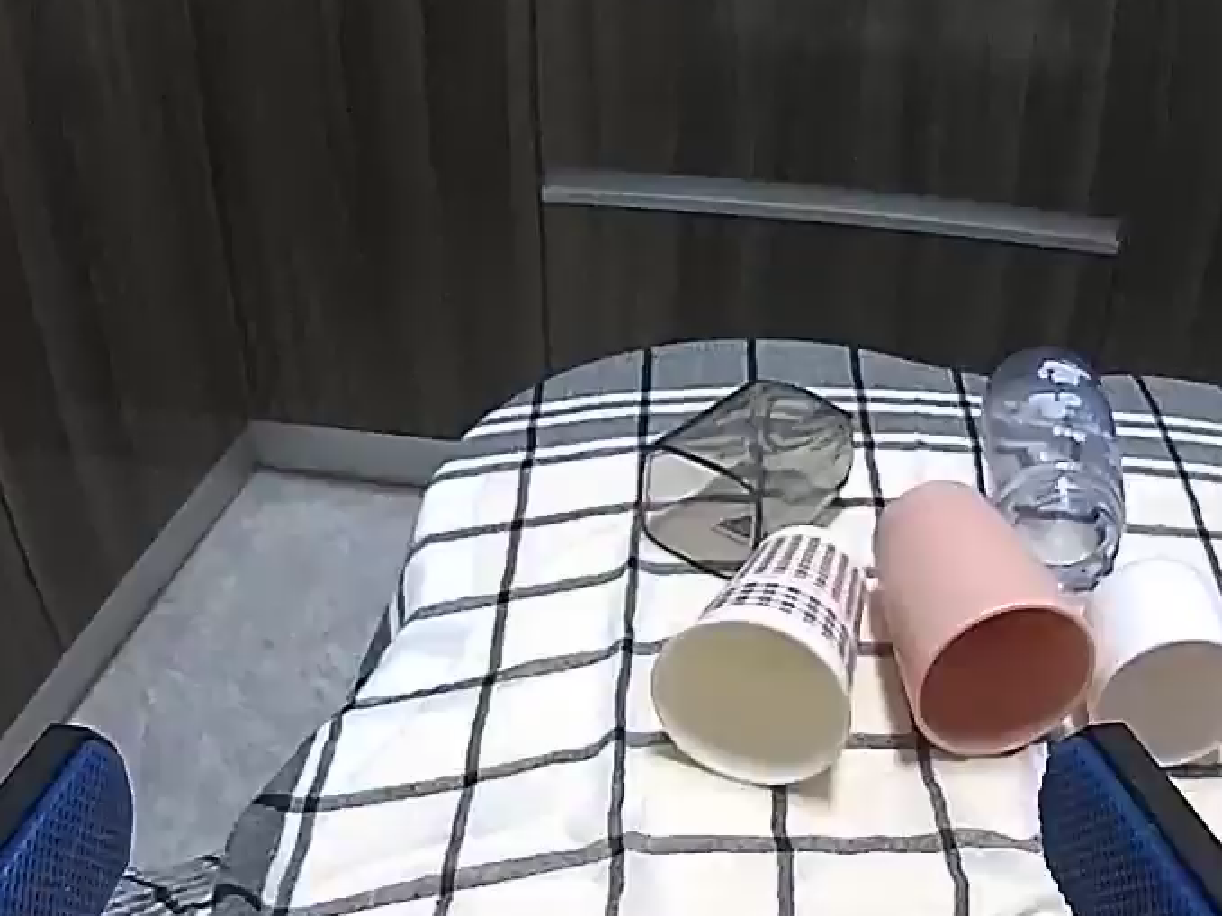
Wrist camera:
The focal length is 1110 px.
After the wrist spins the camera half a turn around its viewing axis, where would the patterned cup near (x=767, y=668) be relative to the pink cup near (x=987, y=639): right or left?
right
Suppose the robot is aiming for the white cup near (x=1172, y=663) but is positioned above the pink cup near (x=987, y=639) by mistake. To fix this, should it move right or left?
right
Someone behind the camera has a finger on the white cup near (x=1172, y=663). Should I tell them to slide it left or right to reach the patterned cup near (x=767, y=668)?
left
